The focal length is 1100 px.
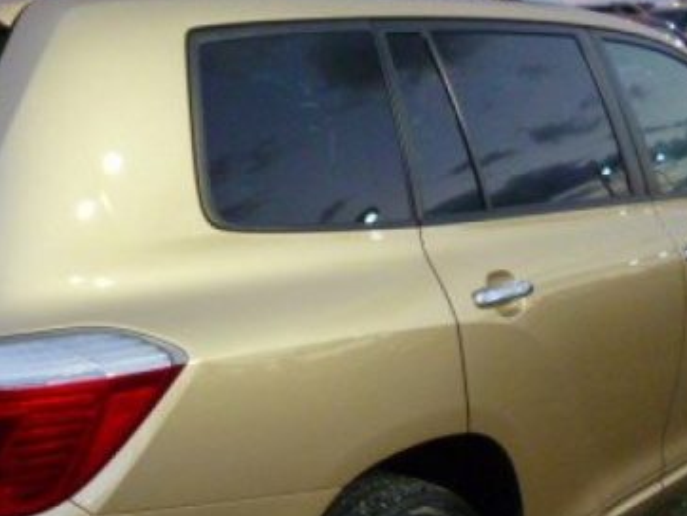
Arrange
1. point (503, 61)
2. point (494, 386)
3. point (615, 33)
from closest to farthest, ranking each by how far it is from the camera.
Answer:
1. point (494, 386)
2. point (503, 61)
3. point (615, 33)

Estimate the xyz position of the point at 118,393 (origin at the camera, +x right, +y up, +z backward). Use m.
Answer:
(-0.37, -0.22, -1.75)

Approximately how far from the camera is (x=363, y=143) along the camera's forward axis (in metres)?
2.43

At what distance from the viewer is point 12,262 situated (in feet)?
5.76

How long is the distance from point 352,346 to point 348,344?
0.01 m

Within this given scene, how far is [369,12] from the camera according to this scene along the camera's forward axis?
2599 millimetres

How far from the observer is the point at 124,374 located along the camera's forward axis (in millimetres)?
1761

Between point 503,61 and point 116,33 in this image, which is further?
point 503,61

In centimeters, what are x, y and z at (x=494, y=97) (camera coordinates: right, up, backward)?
(37, 39, -284)

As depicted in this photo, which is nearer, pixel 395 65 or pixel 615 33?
pixel 395 65

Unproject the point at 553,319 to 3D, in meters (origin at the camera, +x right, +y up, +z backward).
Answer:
(0.49, -0.15, -2.66)

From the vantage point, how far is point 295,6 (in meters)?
2.43

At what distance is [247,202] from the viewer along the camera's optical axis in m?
2.13

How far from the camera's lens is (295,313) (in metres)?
2.04

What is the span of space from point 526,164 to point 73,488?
157 centimetres

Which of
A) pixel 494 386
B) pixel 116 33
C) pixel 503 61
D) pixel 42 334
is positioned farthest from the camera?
pixel 503 61

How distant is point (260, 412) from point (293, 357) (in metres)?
0.13

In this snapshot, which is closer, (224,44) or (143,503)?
(143,503)

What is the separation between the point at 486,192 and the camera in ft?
8.83

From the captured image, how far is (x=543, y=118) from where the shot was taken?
9.85 ft

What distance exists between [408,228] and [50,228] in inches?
34.2

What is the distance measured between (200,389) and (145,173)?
41 centimetres

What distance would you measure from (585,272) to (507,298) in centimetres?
38
